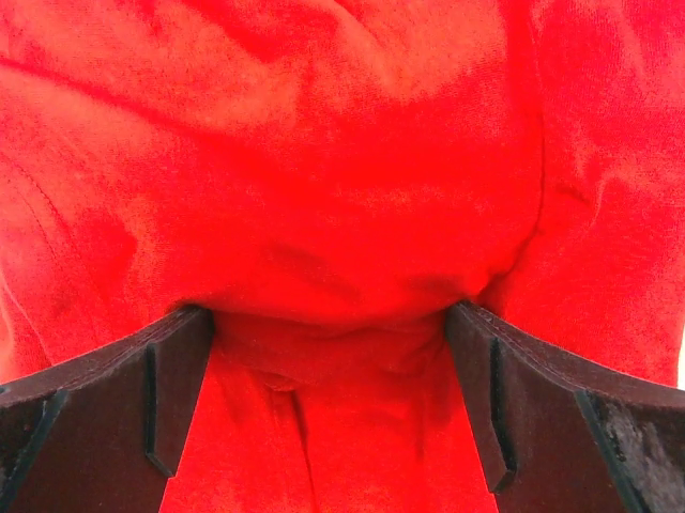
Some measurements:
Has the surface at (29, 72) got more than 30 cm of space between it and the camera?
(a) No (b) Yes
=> (a)
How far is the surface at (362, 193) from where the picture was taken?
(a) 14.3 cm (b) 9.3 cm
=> (a)
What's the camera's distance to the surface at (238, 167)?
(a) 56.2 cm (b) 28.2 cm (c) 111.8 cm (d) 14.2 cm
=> (d)
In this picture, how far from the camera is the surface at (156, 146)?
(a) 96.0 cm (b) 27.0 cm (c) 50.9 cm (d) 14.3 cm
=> (d)
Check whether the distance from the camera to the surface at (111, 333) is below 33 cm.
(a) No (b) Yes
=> (b)
